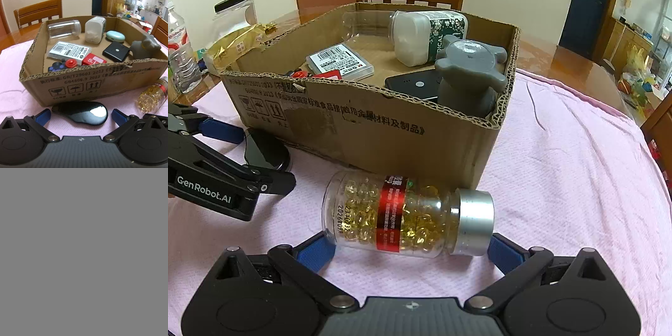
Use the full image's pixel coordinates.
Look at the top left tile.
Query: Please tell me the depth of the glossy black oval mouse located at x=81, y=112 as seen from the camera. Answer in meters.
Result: 0.138
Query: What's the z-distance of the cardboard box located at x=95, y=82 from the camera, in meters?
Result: 0.122
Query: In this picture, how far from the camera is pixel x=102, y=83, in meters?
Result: 0.127
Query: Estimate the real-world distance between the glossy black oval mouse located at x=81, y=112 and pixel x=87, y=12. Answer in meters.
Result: 2.098
